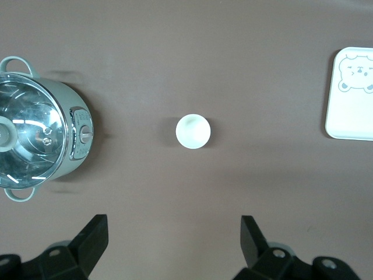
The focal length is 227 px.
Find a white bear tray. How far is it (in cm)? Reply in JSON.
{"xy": [351, 117], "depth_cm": 56.0}
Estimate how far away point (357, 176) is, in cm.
58.4
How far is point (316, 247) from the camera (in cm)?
61.1
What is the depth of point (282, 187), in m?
0.595
